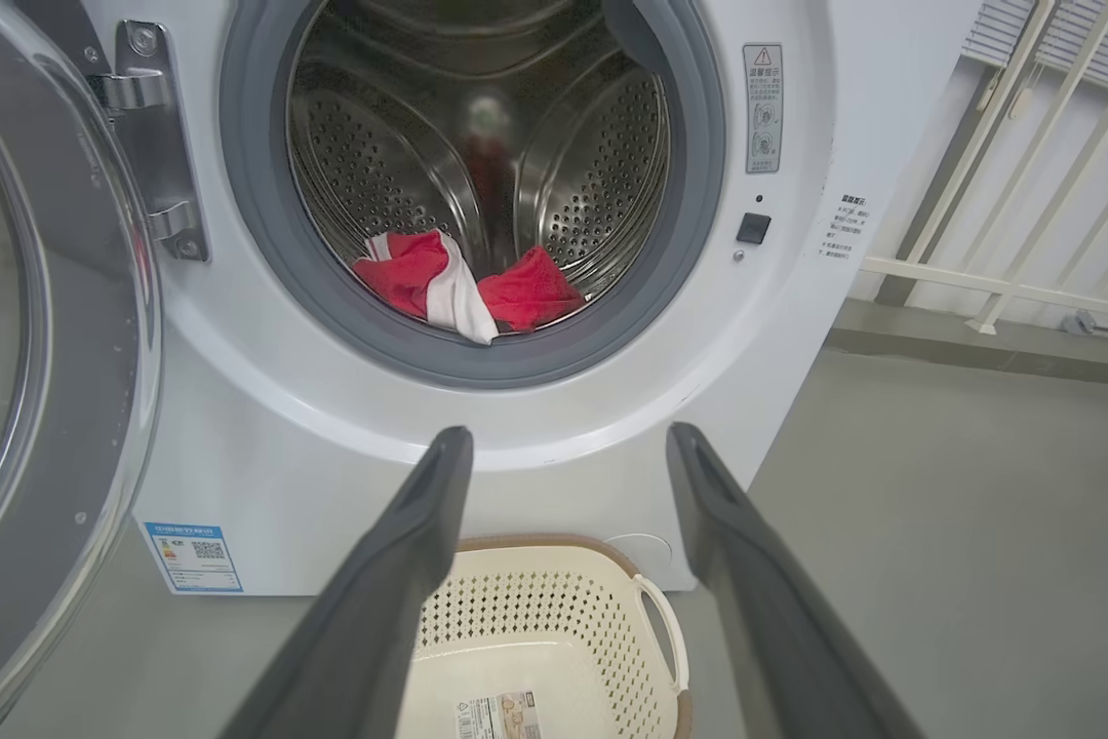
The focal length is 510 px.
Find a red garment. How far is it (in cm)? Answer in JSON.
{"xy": [528, 296], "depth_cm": 45.9}
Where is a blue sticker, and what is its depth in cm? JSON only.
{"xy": [191, 547], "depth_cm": 46.9}
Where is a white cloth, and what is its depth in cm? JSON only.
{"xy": [456, 306], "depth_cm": 44.7}
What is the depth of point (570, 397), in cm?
44.4
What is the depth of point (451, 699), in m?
0.48
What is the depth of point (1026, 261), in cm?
125.1
